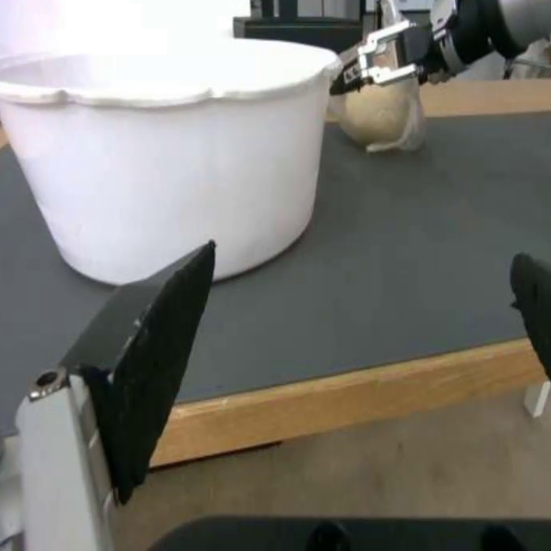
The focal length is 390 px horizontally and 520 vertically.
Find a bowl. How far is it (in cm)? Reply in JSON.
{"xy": [157, 153], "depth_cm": 20.6}
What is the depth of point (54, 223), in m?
0.246
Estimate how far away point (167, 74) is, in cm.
37.2
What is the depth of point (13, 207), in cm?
33.1
